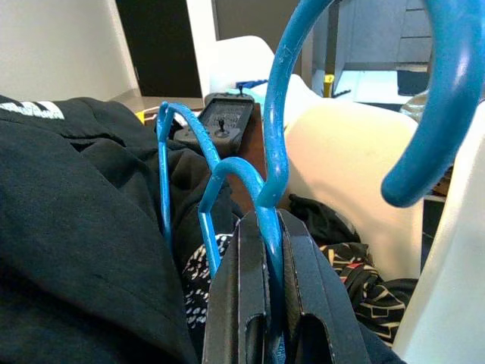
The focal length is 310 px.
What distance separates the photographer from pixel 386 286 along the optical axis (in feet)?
1.603

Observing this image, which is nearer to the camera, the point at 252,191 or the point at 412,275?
the point at 252,191

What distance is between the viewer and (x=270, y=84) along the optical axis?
84 mm

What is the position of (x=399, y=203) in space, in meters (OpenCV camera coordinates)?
(0.032, 0.005, 0.063)

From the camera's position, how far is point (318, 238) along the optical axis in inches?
23.01

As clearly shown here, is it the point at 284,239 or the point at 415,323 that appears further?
the point at 415,323

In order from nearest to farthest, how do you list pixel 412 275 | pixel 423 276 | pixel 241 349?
pixel 241 349 < pixel 423 276 < pixel 412 275

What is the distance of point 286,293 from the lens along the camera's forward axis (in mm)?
73

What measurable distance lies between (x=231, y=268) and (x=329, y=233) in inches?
20.99

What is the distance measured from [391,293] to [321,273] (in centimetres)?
48.5

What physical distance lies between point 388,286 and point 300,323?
49.5cm

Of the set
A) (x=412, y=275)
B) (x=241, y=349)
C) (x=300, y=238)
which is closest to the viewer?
(x=241, y=349)

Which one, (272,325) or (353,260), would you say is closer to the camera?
(272,325)

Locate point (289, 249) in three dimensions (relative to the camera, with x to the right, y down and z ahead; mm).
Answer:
(11, 18, 79)

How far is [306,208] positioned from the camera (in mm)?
595

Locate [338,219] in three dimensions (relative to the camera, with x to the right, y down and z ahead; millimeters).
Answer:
(173, 75, 565)

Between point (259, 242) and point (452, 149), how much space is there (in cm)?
4.8

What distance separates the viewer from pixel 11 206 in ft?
0.368

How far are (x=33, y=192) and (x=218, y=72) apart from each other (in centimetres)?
111.0

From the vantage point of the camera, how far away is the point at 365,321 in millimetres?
487

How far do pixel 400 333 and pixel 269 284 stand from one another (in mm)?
424

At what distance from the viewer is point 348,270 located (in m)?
0.515

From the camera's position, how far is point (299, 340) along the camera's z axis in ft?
0.217
